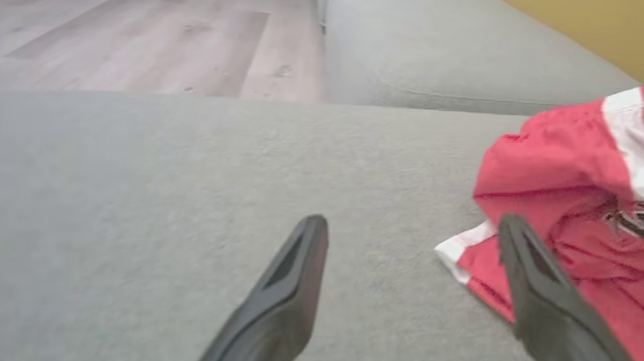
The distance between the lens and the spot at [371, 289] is 0.22m.
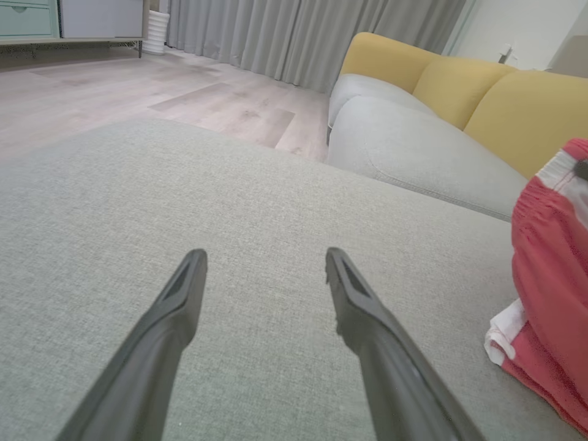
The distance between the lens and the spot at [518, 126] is 1.18m.
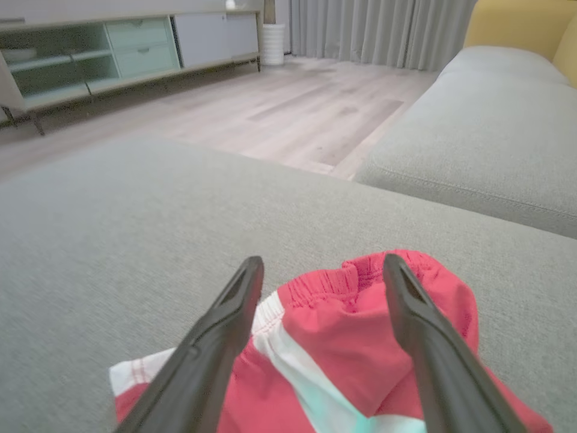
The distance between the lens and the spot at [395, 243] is 0.28m.
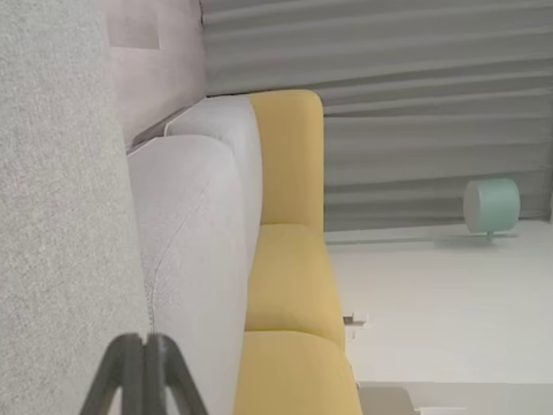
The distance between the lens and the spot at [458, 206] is 3.97m.
